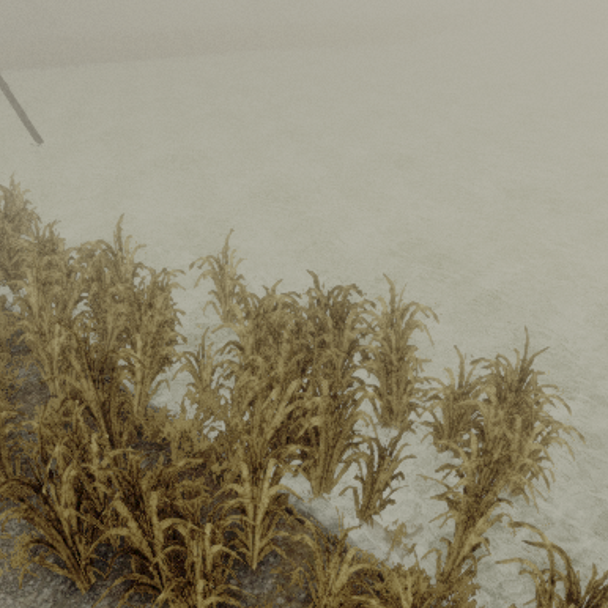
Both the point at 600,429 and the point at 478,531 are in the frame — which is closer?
the point at 478,531

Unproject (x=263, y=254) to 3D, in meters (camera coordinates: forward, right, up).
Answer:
(12.07, -0.97, 1.15)

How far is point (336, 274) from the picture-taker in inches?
439

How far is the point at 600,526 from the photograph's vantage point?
5.69 metres

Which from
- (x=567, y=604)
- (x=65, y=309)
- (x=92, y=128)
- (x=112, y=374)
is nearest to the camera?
(x=567, y=604)

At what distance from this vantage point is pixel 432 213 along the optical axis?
14.3 meters

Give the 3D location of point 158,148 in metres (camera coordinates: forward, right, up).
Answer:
(20.46, -5.83, 6.12)

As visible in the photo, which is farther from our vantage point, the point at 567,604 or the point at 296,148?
the point at 296,148

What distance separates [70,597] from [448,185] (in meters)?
15.2

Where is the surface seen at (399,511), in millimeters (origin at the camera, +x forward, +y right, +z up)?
(5861, 1128, -2475)

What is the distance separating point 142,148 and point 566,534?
64.6 ft

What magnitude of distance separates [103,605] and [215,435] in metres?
2.66

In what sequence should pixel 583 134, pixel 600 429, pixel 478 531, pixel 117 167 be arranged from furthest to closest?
pixel 583 134
pixel 117 167
pixel 600 429
pixel 478 531

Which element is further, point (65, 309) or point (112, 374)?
point (65, 309)

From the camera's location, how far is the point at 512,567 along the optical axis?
5.26 m

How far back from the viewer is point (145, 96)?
3003 centimetres

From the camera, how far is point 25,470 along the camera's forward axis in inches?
229

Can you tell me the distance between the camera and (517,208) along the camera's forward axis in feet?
47.9

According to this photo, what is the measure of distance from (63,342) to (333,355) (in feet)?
12.8

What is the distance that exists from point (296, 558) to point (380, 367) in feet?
8.06

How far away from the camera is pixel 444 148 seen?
791 inches

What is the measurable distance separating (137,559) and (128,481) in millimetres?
1403
